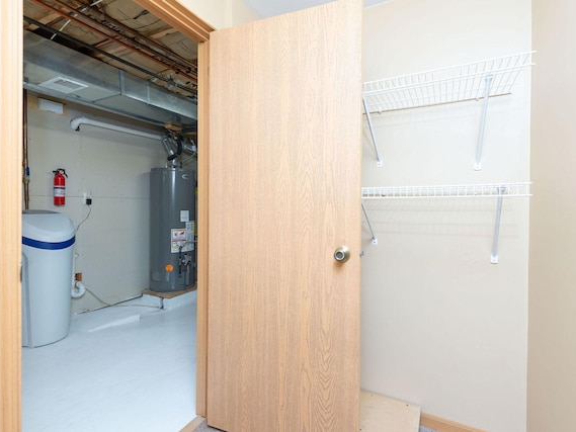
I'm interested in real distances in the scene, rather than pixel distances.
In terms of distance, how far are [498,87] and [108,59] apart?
2840 millimetres

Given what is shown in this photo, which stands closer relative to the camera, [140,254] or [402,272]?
[402,272]

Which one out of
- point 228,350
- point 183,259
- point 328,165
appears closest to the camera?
point 328,165

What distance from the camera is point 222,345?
152 centimetres

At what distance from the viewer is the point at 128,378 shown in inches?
79.3

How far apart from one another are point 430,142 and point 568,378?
1127mm

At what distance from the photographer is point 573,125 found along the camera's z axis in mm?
1030

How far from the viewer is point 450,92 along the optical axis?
1.51m

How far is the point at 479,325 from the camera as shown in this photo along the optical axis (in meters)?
1.47

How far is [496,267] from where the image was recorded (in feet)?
4.74

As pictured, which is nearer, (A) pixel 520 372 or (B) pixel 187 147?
(A) pixel 520 372

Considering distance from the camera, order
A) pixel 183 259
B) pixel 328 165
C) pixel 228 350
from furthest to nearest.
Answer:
1. pixel 183 259
2. pixel 228 350
3. pixel 328 165

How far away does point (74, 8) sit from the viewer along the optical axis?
1.88 metres

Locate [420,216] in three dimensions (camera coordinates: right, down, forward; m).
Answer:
(0.72, 0.00, 1.61)

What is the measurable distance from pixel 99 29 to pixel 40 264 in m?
1.78

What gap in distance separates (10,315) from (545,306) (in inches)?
74.3

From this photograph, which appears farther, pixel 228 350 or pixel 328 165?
pixel 228 350

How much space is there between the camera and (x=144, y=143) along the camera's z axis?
3804 mm

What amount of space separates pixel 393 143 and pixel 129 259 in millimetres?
3270

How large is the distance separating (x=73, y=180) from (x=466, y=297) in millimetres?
3551

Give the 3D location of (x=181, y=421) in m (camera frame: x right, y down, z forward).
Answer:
(-0.55, 1.07, 1.60)

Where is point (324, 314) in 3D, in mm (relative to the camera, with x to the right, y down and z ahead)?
(158, 421, 1296)

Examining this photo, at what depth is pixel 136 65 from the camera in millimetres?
2625
